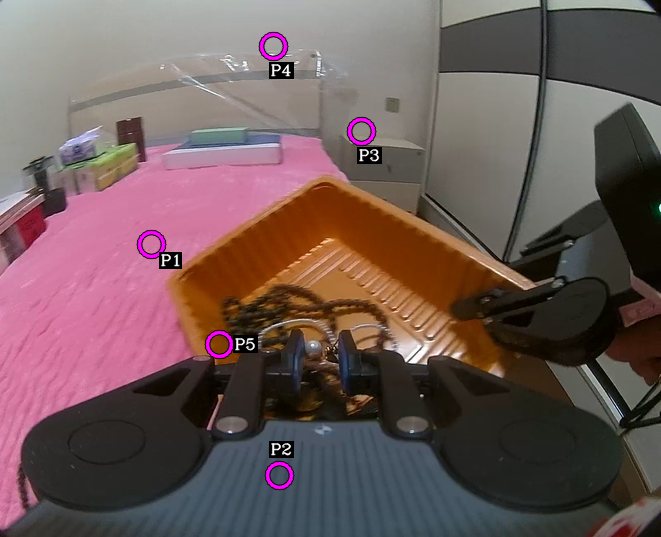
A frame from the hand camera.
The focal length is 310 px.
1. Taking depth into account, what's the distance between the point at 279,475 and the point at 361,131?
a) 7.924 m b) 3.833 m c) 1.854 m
c
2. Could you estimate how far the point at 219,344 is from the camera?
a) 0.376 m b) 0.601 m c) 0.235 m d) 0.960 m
c
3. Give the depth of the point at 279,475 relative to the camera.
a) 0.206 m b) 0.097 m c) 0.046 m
c
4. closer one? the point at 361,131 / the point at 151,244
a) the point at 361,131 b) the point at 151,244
b
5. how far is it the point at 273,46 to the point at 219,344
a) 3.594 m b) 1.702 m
b
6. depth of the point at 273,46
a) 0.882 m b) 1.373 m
b
